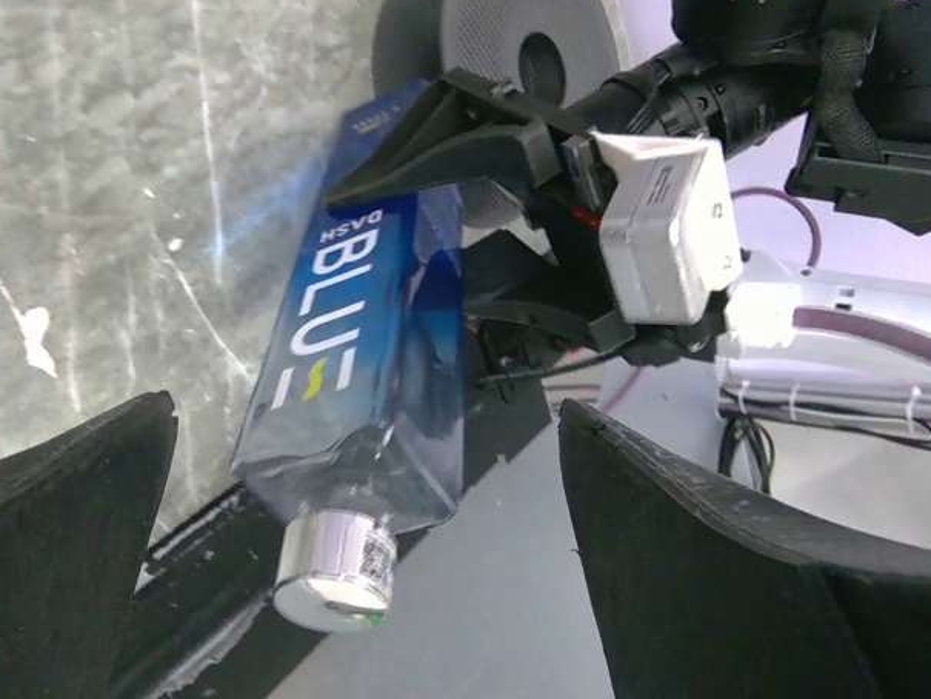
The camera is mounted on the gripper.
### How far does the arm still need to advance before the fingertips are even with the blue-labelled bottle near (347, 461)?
0.015 m

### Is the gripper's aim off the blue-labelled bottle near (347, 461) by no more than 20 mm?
no

